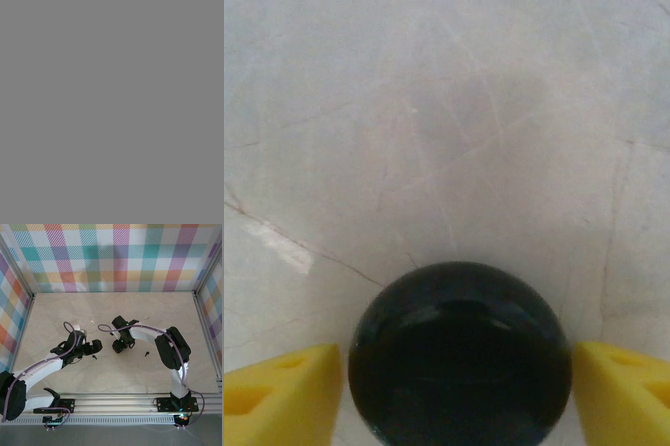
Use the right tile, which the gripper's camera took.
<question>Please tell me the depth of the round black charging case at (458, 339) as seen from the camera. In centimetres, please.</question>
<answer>The depth is 7.2 centimetres.</answer>
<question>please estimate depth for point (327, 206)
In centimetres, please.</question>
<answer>It's 8.7 centimetres away.</answer>
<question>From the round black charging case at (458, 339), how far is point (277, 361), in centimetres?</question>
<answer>It's about 4.1 centimetres.</answer>
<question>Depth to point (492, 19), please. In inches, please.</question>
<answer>Looks like 3.0 inches.</answer>
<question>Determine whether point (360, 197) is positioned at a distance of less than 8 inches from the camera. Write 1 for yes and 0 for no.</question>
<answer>1</answer>
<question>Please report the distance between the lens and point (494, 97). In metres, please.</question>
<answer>Approximately 0.079 metres.</answer>
